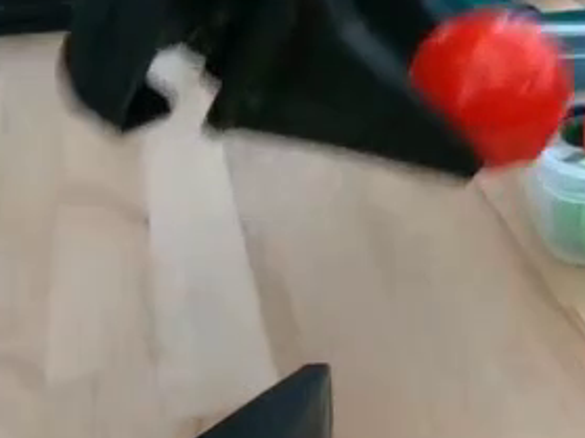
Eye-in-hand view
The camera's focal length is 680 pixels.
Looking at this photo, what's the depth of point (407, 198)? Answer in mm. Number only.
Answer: 391
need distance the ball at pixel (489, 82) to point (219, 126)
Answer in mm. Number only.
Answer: 80
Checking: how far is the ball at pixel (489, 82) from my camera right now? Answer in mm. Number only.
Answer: 203
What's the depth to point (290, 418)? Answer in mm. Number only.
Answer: 85
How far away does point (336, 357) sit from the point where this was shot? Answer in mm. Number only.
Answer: 299
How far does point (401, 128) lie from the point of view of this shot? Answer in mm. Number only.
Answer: 204
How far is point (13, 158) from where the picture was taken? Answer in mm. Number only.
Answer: 450
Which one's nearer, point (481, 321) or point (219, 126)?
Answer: point (219, 126)
